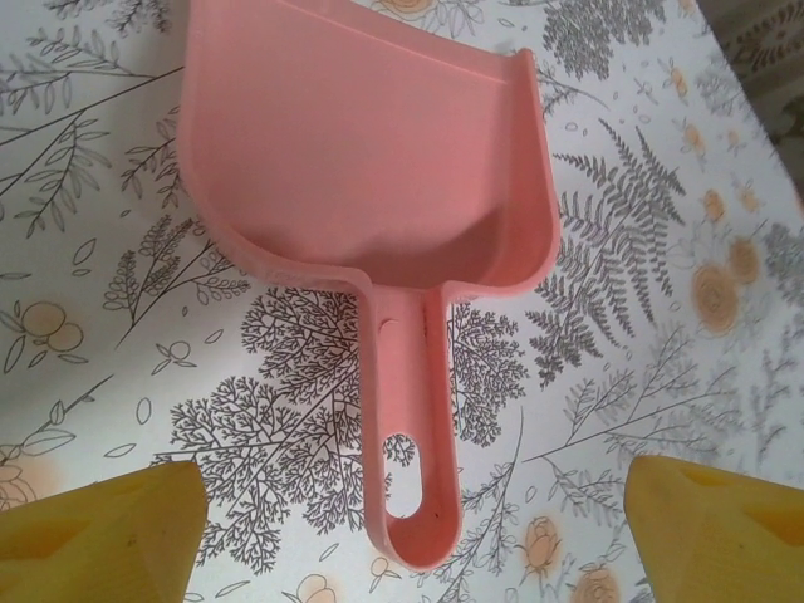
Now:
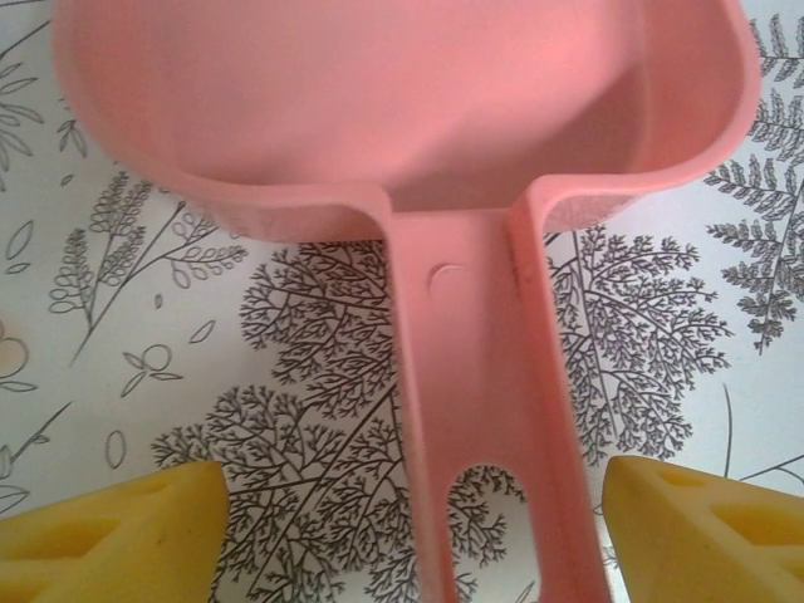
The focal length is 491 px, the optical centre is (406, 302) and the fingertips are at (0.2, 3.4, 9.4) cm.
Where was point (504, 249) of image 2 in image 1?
[421, 315]
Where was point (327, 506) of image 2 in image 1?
[285, 460]
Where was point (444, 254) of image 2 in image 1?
[390, 313]
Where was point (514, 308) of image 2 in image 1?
[423, 350]
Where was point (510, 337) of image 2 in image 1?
[420, 366]
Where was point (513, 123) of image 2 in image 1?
[426, 230]
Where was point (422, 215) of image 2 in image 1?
[381, 288]
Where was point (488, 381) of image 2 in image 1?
[407, 389]
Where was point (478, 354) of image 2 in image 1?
[403, 374]
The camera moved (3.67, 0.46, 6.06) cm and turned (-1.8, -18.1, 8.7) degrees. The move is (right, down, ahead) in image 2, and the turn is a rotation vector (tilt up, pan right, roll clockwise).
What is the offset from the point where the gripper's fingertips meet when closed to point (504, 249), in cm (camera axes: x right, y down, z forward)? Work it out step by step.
In image 1: (421, 315)
Lens distortion: small
With the camera's turn undone = (421, 315) rotated by (1.8, 18.1, -8.7) degrees = (583, 285)
Parallax in x = 583 - 504 = 79 px
Pixels from centre = 583 - 406 = 177 px
Depth = (focal length * move right - pixels from centre * move ahead) / parallax = (491 * 3.67 - 177 * 6.06) / 79 = (1801.97 - 1072.62) / 79 = 729.35 / 79 = 9.2 cm
Right of the camera = (x - centre x) * depth / focal length = (504 - 406) * 9.2 / 491 = 1.8 cm
Down from the camera = (y - centre y) * depth / focal length = (249 - 302) * 9.2 / 491 = -1.0 cm
Offset = (right, down, depth) - fingertips = (1.8, -1.0, 9.2) - (0.2, 3.4, 9.4) = (1.6, -4.4, -0.2) cm
Is that point where the fingertips would close? no
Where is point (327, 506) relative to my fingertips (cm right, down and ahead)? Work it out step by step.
In image 1: (285, 460)
Lens distortion: small
With the camera's turn undone = (285, 460) rotated by (1.8, 18.1, -8.7) degrees = (466, 445)
Parallax in x = 466 - 327 = 139 px
Pixels from centre = 466 - 406 = 60 px
Depth = (focal length * move right - pixels from centre * move ahead) / parallax = (491 * 3.67 - 60 * 6.06) / 139 = (1801.97 - 363.6) / 139 = 1438.37 / 139 = 10.3 cm
Right of the camera = (x - centre x) * depth / focal length = (327 - 406) * 10.3 / 491 = -1.7 cm
Down from the camera = (y - centre y) * depth / focal length = (506 - 302) * 10.3 / 491 = 4.3 cm
Offset = (right, down, depth) - fingertips = (-1.7, 4.3, 10.3) - (0.2, 3.4, 9.4) = (-1.9, 0.9, 0.9) cm
Is that point where the fingertips would close? maybe
